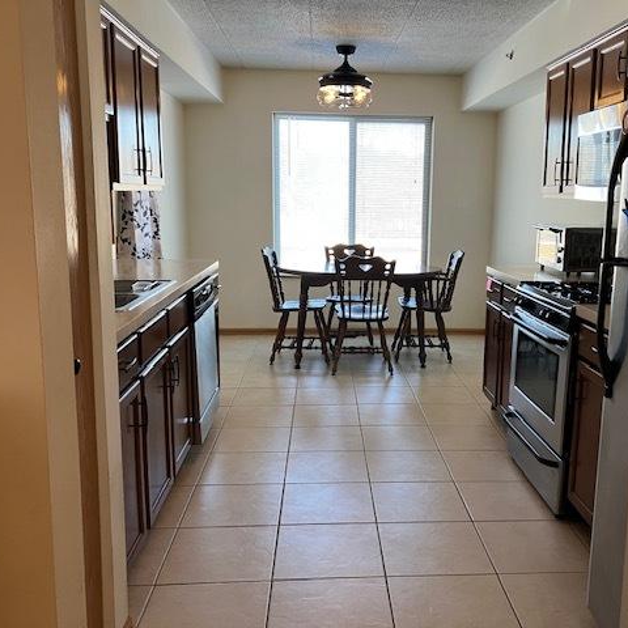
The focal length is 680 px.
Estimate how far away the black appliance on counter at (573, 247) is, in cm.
354.9
